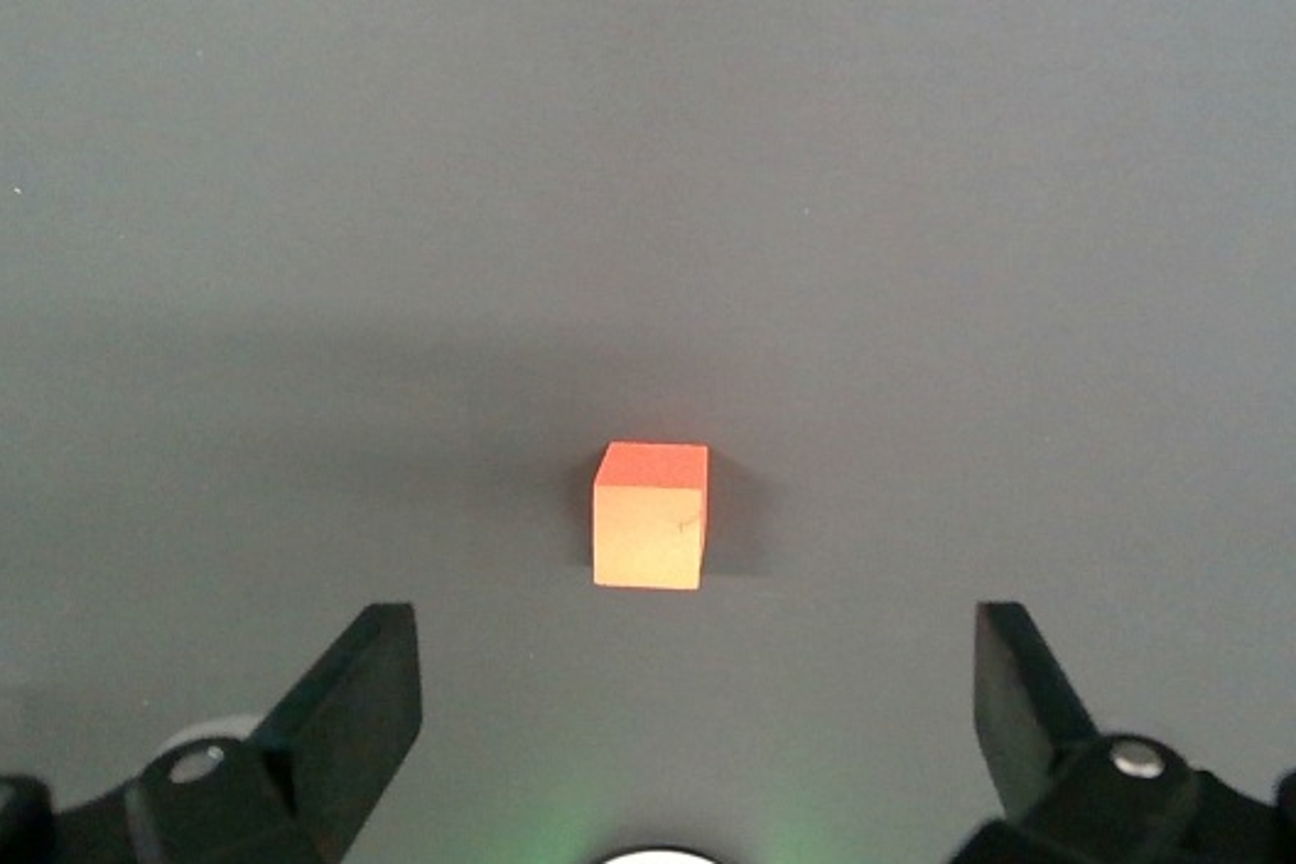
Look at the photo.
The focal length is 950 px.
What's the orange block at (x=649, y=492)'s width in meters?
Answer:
0.061
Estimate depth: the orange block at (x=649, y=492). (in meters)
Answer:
0.525
